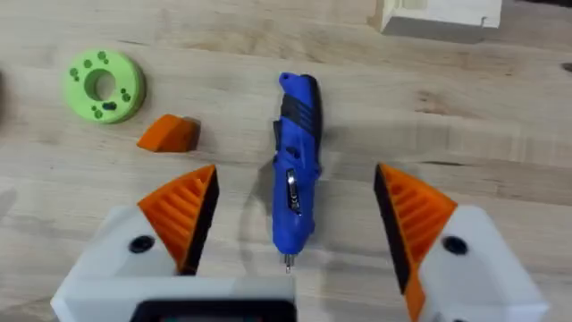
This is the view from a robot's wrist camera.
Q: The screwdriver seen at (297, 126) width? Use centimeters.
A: 5.0
